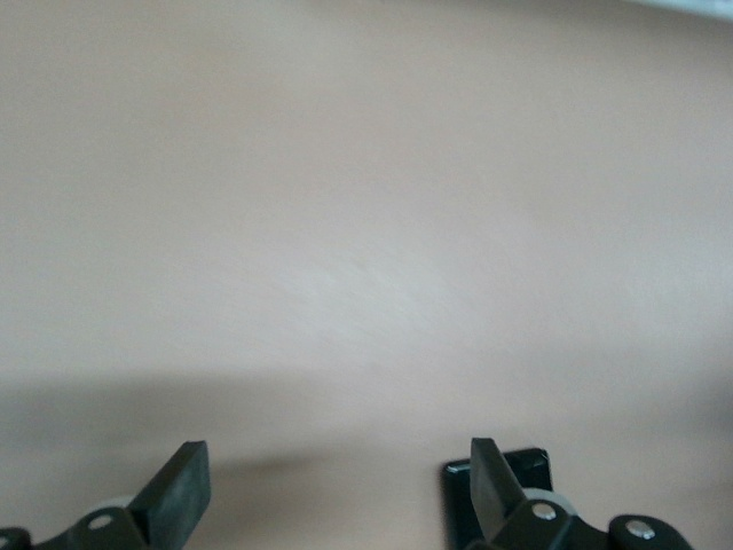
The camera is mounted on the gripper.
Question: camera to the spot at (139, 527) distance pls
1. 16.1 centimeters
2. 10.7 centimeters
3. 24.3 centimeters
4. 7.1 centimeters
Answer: 2

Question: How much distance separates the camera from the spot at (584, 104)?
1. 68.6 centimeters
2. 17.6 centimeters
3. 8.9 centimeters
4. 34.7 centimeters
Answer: 4

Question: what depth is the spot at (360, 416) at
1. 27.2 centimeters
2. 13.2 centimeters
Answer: 1

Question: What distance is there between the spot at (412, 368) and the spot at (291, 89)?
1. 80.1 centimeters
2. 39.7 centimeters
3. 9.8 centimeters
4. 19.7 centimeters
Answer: 4

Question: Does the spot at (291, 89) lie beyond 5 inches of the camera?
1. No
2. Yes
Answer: 2

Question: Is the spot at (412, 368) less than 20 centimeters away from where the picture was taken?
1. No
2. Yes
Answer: 1

